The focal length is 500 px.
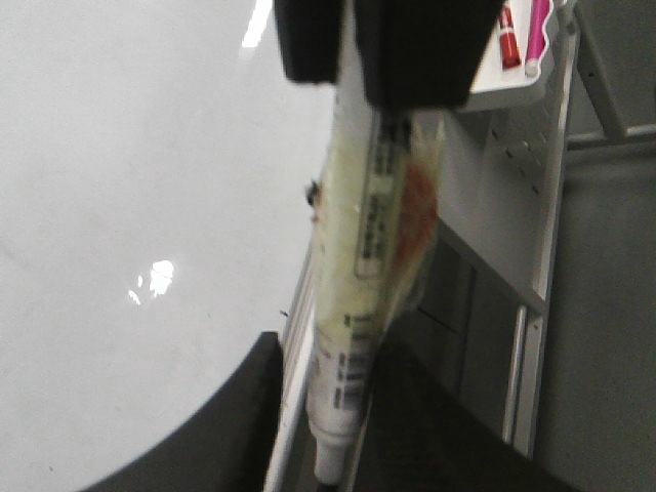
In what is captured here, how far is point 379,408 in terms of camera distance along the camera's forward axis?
104mm

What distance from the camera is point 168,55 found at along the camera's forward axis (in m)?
0.285

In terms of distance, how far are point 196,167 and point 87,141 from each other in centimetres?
5.5

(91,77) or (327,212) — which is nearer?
(327,212)

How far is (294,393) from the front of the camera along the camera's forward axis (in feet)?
0.854

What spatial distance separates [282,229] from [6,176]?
0.448ft

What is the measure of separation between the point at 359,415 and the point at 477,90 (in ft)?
1.325

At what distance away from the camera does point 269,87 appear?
0.300m

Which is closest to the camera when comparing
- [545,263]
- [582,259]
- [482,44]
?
[482,44]

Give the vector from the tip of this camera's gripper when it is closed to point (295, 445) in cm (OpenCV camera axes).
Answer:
(-1.6, 7.8, 14.2)

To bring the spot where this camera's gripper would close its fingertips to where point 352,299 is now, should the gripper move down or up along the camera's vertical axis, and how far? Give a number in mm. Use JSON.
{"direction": "up", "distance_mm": 18}

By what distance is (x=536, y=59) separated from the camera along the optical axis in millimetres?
429

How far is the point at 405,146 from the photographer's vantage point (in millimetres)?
90

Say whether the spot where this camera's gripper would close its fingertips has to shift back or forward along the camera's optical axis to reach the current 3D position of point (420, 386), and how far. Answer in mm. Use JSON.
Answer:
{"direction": "back", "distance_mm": 28}

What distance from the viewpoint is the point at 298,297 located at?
0.903ft

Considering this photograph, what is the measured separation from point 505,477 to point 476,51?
62 mm

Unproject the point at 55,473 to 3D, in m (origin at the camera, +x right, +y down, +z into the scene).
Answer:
(-0.119, 0.108, 0.223)

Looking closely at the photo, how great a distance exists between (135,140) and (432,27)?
22.7 cm

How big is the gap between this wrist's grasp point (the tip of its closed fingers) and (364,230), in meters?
0.039

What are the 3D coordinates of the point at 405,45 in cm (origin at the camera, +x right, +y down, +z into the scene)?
(1.1, -2.6, 7.4)

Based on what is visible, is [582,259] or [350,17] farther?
[582,259]

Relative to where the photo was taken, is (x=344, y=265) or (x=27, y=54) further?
(x=27, y=54)

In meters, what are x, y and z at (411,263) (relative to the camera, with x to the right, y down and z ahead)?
(0.018, 0.008, 0.109)

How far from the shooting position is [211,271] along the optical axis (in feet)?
0.870

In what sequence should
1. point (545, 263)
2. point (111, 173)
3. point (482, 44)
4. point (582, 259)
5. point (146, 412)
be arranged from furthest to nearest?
point (582, 259), point (545, 263), point (111, 173), point (146, 412), point (482, 44)

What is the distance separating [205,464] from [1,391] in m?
0.209

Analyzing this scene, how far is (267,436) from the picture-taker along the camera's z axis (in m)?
0.094
